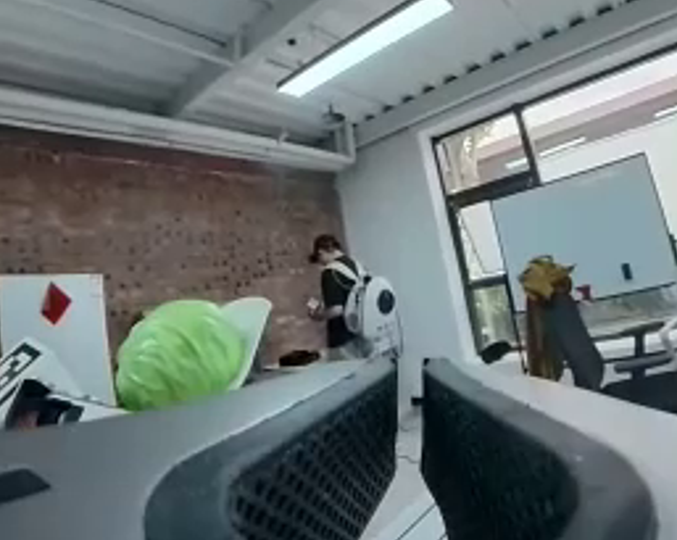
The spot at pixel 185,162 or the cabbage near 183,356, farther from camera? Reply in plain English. The spot at pixel 185,162, by depth.
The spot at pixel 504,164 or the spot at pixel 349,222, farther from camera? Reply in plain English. The spot at pixel 349,222, by depth.
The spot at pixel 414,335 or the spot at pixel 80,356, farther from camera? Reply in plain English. The spot at pixel 414,335, by depth.
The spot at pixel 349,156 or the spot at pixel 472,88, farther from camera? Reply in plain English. The spot at pixel 349,156, by depth.
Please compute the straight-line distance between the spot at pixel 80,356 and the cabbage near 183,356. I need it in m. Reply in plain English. Roughly 2.05 m in a straight line.
